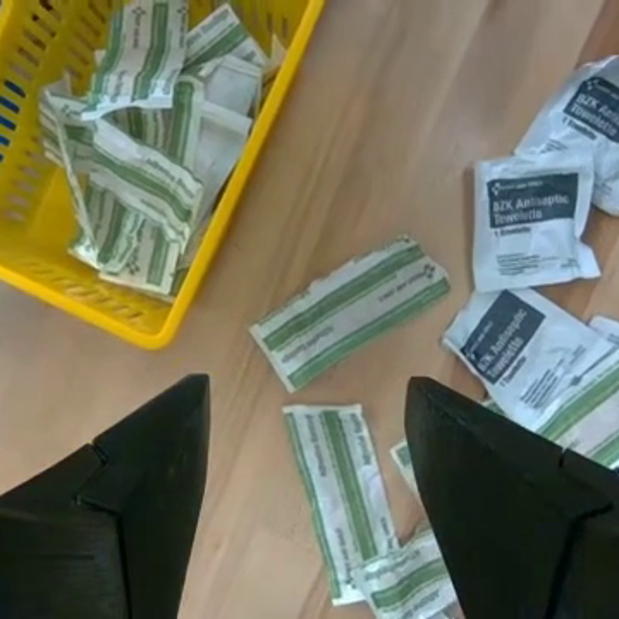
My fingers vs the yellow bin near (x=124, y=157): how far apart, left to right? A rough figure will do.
6 centimetres left.
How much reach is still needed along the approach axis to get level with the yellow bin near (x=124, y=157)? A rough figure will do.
12 centimetres.
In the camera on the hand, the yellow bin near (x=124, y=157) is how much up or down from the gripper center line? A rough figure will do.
4 centimetres up.
